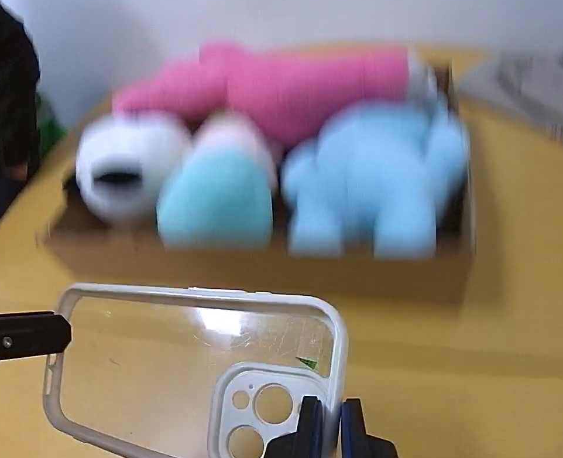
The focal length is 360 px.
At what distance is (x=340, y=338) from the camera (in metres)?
0.113

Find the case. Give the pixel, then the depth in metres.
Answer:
(188, 370), 0.133 metres

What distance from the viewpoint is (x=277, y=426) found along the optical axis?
11.6 centimetres

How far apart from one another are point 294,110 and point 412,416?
296mm

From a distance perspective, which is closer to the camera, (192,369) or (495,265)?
(192,369)

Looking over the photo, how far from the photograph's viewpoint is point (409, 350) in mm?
253

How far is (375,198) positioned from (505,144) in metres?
0.298

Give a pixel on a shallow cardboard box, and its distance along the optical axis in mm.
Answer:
(387,270), 238 mm

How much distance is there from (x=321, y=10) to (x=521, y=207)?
70.0 centimetres

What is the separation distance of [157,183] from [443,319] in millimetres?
304

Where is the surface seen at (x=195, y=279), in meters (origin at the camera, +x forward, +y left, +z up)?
(0.314, 0.078, -0.043)

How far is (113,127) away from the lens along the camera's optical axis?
1.198 ft

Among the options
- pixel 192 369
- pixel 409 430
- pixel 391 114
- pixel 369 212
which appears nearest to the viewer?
pixel 192 369

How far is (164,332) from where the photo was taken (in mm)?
147

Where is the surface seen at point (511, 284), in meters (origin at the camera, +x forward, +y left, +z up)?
(0.271, -0.204, -0.041)

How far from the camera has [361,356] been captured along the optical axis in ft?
0.853

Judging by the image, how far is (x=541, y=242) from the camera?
0.294 metres

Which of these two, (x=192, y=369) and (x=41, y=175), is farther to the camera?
(x=41, y=175)

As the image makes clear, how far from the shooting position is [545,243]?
292 millimetres
